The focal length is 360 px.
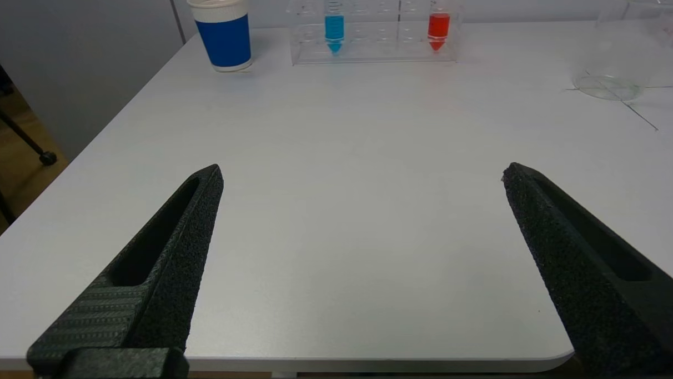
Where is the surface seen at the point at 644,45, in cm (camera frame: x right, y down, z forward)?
(33.7, -15.8, 38.5)

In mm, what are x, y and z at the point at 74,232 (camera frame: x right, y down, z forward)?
(-218, 35, 296)

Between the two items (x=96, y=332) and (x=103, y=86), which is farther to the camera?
(x=103, y=86)

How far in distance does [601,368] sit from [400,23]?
0.60 metres

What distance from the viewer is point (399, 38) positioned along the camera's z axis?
53.6 cm

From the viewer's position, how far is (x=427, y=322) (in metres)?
0.23

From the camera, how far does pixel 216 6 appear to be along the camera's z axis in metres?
0.45

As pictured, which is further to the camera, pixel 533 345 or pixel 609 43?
pixel 609 43

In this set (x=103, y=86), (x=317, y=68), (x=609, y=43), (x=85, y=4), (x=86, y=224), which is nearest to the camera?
(x=86, y=224)

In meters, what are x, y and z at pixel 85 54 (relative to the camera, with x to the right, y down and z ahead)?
(-0.531, -0.286, 0.750)

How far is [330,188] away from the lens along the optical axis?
1.056 ft

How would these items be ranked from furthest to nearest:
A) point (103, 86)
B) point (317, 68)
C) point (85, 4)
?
point (103, 86), point (85, 4), point (317, 68)

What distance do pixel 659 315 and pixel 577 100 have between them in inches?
17.41

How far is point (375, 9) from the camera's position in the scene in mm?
634

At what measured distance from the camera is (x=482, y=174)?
329mm

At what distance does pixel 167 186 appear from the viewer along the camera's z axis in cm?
33.4

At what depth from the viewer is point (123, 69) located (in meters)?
0.77

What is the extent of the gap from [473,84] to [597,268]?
431mm

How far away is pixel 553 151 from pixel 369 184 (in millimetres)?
188

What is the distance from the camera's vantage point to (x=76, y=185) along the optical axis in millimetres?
342

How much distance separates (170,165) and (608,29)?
0.50 metres

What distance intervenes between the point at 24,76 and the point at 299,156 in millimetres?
820

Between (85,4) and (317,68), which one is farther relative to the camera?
(85,4)
